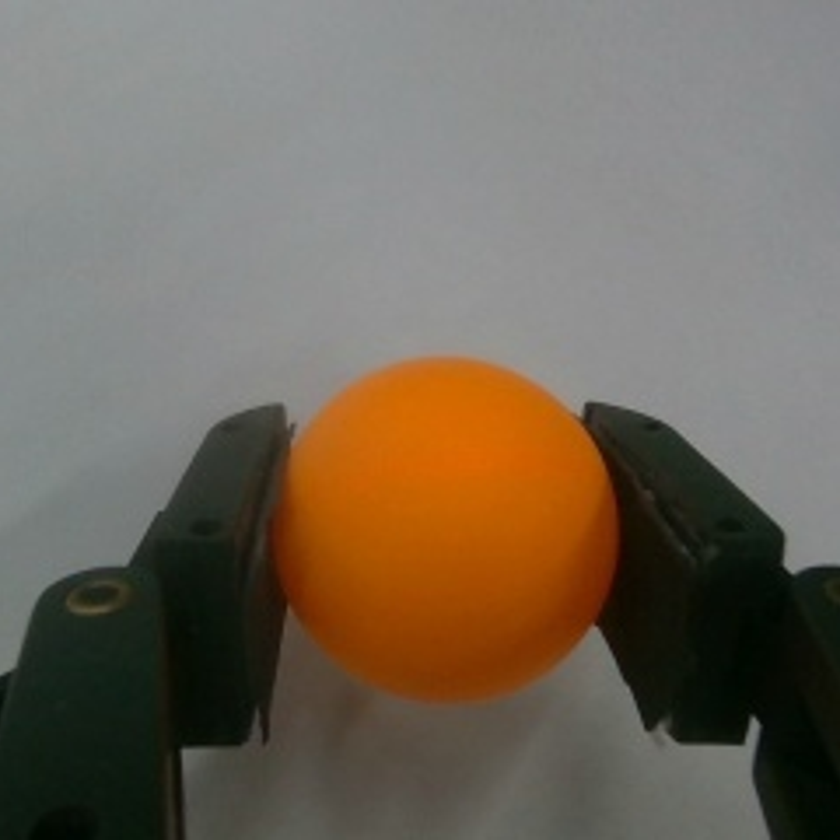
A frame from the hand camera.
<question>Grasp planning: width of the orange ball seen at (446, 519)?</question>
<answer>34 millimeters</answer>
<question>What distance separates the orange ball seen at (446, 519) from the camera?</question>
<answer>66 millimeters</answer>
